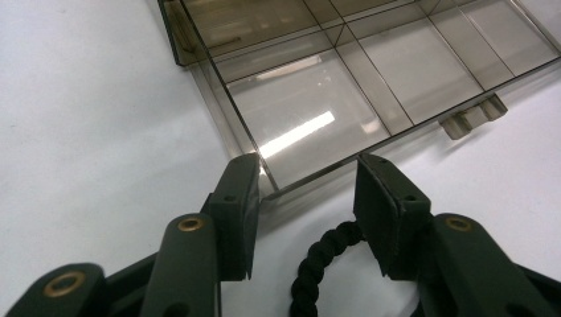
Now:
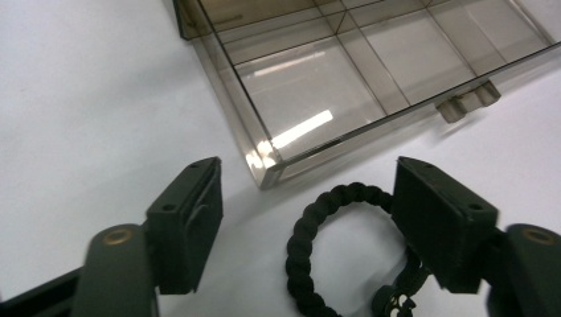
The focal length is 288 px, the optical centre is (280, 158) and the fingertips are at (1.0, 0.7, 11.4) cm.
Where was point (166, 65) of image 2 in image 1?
[162, 94]
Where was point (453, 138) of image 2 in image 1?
[458, 153]
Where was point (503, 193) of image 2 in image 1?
[519, 221]
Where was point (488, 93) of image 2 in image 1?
[494, 107]
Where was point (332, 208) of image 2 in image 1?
[339, 248]
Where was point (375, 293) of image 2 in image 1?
out of view
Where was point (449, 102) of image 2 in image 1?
[453, 118]
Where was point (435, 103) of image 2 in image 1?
[439, 120]
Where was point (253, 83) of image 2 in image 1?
[247, 101]
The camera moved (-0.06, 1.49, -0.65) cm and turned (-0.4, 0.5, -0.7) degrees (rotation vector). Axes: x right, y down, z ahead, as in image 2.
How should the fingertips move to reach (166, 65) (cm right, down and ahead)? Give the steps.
Match in image 1: (162, 94)
Lens distortion: small
Corrected for the turn = (162, 94) rotated by (0.4, -0.5, 0.7) degrees = (160, 90)
Shift in y = 90 - 65 = 25 px
Pixels from centre = 90 - 158 = -68 px
Depth = (focal length · move down - pixels from centre · move ahead) / shift = (288 · 1.49 - (-68) · (-0.65)) / 25 = (429.12 - 44.2) / 25 = 384.92 / 25 = 15.4 cm
Right of the camera = (x - centre x) · depth / focal length = (166 - 280) · 15.4 / 288 = -6.1 cm
Down from the camera = (y - centre y) · depth / focal length = (65 - 158) · 15.4 / 288 = -5.0 cm
From the fingertips = (right, down, depth) - fingertips = (-6.1, -5.0, 15.4) - (1.0, 0.7, 11.4) = (-7.1, -5.7, 4.0) cm
Between the fingers? no
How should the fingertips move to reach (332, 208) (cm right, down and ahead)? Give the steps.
Match in image 1: (339, 248)
Lens distortion: small
Corrected for the turn = (339, 248) rotated by (0.4, -0.5, 0.7) degrees = (335, 246)
Shift in y = 246 - 208 = 38 px
Pixels from centre = 246 - 158 = 88 px
Depth = (focal length · move down - pixels from centre · move ahead) / shift = (288 · 1.49 - 88 · (-0.65)) / 38 = (429.12 - (-57.2)) / 38 = 486.32 / 38 = 12.8 cm
Right of the camera = (x - centre x) · depth / focal length = (332 - 280) · 12.8 / 288 = 2.3 cm
Down from the camera = (y - centre y) · depth / focal length = (208 - 158) · 12.8 / 288 = 2.2 cm
From the fingertips = (right, down, depth) - fingertips = (2.3, 2.2, 12.8) - (1.0, 0.7, 11.4) = (1.3, 1.5, 1.4) cm
Between the fingers? no
